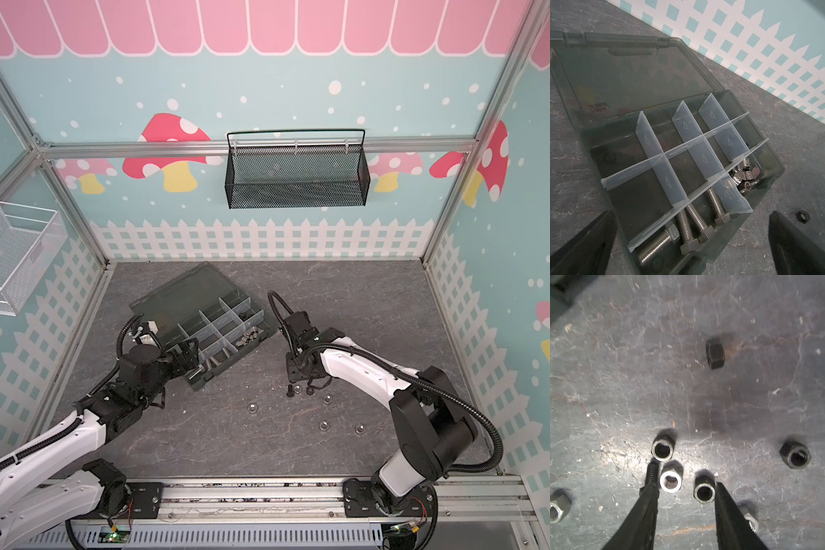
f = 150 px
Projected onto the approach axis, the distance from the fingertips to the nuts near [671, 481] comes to 4.5 cm.
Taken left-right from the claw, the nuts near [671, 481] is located 1.3 cm to the left.
